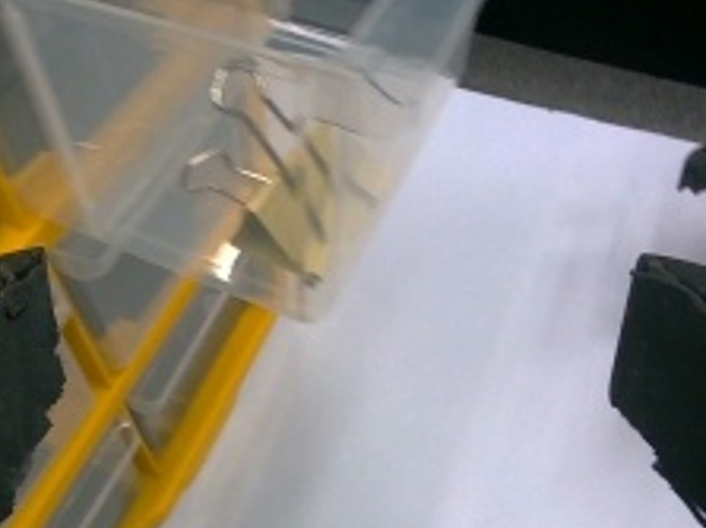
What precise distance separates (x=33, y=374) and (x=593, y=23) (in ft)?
4.799

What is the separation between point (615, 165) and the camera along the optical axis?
0.513 meters

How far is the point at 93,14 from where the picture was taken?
115mm

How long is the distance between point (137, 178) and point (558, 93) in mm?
1403

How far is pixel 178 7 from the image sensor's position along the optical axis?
18.2cm

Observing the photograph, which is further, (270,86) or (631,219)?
(631,219)

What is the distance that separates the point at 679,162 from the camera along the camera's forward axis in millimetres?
516

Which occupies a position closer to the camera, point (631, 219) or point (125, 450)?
point (125, 450)

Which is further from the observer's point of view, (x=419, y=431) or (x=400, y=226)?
(x=400, y=226)

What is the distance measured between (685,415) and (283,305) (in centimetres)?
10.1

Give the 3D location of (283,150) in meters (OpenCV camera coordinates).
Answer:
(-0.013, -0.021, 0.126)

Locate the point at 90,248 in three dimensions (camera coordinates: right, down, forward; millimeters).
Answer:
(-81, -5, 203)

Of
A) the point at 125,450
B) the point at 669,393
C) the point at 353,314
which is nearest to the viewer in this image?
the point at 669,393

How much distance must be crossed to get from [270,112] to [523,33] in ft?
4.745

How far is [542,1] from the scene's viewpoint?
4.523 feet

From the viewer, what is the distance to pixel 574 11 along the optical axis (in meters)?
1.371

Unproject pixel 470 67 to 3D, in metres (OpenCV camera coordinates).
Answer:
(0.239, -0.411, 1.478)

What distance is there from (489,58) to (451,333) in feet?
3.911

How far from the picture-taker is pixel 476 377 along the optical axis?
0.405m

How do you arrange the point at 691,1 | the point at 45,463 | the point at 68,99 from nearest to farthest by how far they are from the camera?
the point at 68,99, the point at 45,463, the point at 691,1

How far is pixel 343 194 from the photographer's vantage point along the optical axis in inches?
5.33

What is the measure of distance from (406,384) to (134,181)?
0.905ft

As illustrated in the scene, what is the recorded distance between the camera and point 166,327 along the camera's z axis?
28.7cm
